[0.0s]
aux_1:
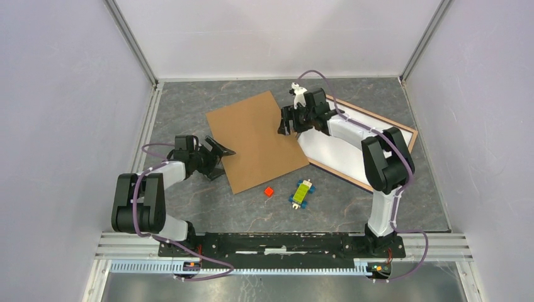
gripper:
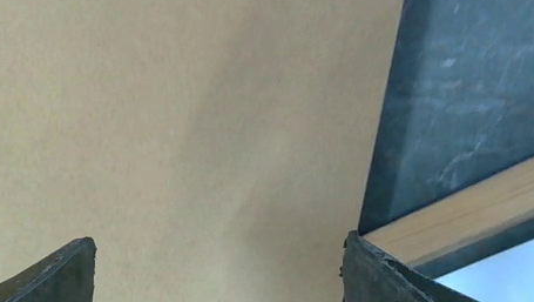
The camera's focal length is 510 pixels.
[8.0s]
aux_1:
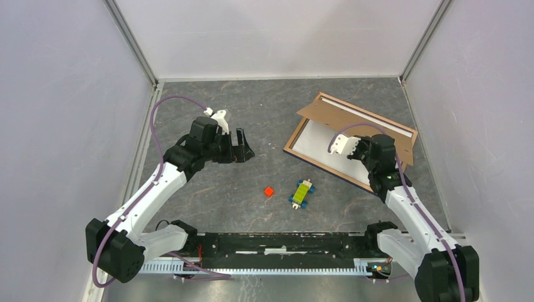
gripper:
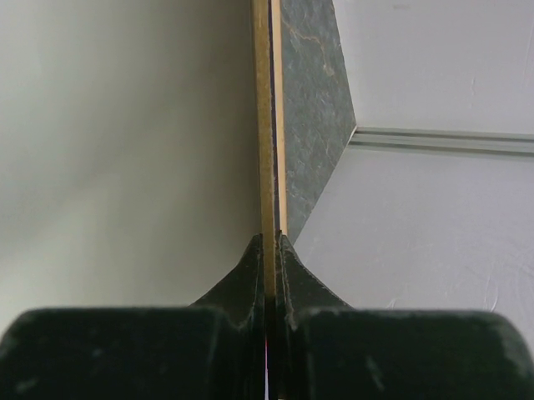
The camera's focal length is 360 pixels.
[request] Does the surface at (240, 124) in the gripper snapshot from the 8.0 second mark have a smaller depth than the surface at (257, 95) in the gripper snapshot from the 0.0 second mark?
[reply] no
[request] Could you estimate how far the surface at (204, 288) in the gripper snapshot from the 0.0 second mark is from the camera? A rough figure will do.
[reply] 8 in
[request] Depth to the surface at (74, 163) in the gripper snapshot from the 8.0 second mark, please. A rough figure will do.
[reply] 9 in
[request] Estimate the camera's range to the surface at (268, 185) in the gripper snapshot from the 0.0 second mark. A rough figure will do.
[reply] 8 in
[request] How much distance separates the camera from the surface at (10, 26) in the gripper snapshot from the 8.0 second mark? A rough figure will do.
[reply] 8 in
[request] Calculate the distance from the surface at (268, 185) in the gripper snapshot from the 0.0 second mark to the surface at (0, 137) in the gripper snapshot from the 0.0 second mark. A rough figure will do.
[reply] 6 in
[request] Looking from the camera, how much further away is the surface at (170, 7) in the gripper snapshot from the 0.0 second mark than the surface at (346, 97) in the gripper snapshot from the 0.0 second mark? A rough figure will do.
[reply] 1 in
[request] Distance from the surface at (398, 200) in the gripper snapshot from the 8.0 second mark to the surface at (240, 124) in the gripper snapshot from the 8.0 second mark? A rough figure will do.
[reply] 12 in
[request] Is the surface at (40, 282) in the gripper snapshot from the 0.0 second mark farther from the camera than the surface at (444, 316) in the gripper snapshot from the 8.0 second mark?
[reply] yes
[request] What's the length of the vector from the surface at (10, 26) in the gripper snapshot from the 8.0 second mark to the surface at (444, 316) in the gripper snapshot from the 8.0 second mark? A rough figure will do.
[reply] 10 in
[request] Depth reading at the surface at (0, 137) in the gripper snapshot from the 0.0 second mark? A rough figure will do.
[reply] 10 in
